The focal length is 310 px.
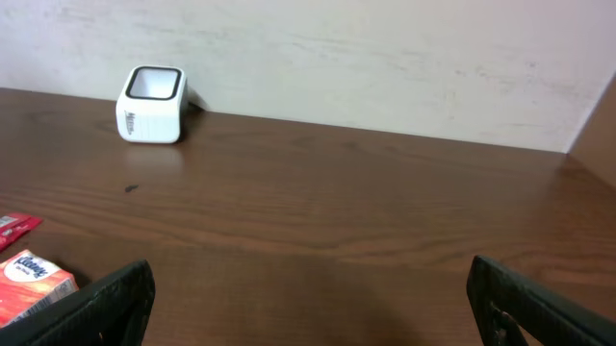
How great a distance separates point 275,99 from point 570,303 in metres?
0.561

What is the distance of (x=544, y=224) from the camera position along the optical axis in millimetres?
418

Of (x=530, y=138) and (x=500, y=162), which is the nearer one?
(x=500, y=162)

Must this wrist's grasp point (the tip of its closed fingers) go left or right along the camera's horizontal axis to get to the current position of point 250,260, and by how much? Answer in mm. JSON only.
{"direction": "left", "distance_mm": 53}

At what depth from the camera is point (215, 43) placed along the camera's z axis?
0.541 meters

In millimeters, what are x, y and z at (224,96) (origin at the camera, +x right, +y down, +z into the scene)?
(-152, -142, 590)

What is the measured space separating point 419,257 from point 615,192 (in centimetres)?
44.1

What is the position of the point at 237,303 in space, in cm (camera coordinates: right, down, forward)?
(-5.8, 11.2, 26.5)

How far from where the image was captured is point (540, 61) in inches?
21.42

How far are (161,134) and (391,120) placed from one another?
0.410 meters

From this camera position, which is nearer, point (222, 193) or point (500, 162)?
point (222, 193)

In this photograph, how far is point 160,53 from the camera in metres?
0.552

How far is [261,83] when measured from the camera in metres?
0.575

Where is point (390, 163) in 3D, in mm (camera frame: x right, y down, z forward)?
(139, -13, 509)

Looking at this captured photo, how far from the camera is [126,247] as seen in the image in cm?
30.1

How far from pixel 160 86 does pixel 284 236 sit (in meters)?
0.325

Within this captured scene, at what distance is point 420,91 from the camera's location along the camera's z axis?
1.894ft

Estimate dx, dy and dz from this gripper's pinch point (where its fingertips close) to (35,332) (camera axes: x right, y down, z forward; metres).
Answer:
(-0.048, -0.006, -0.039)

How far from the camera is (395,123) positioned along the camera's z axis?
61.0 centimetres

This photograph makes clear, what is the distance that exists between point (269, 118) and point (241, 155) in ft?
0.514

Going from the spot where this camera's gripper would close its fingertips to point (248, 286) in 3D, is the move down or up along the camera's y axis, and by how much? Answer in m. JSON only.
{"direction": "down", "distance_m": 0.069}

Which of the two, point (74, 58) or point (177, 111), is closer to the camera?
point (177, 111)

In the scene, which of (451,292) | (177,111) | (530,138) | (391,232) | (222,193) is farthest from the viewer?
(530,138)

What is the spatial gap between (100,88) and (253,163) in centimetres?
36.8

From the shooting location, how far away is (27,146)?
0.428m

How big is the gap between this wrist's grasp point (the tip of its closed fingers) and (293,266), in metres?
0.219

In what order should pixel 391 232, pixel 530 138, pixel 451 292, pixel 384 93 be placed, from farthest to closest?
pixel 530 138 > pixel 384 93 > pixel 391 232 > pixel 451 292
